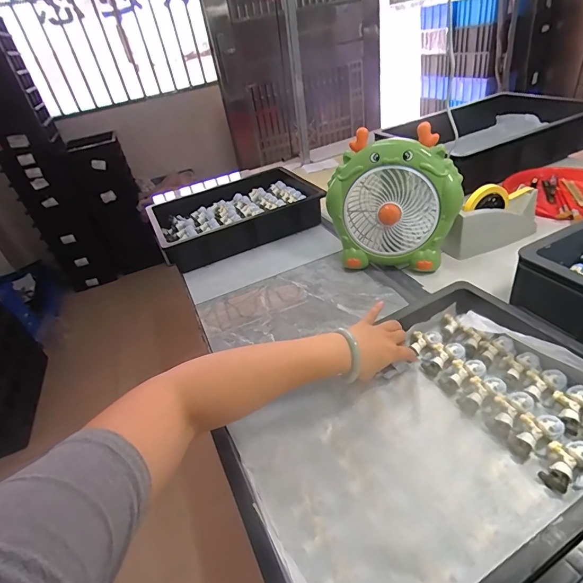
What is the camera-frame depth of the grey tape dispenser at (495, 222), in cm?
80.1
